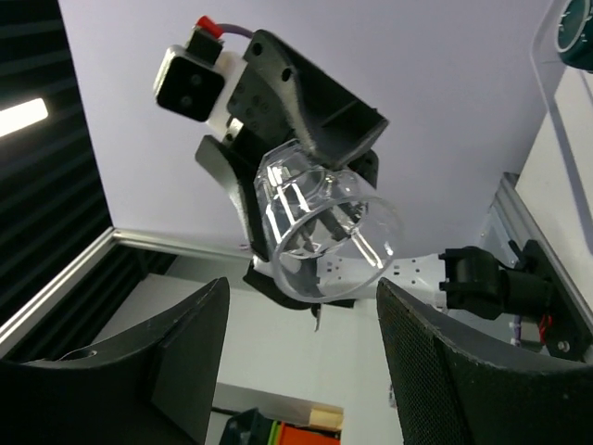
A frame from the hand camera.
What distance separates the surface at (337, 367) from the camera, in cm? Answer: Estimated at 268.8 cm.
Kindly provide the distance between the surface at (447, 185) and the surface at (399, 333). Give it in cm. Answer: Around 71.0 cm.
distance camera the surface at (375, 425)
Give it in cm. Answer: The depth is 235.1 cm.
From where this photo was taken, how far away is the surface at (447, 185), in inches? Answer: 29.9 in or so.
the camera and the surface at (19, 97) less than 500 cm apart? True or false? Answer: True.
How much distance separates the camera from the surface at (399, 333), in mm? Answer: Looks like 113 mm.
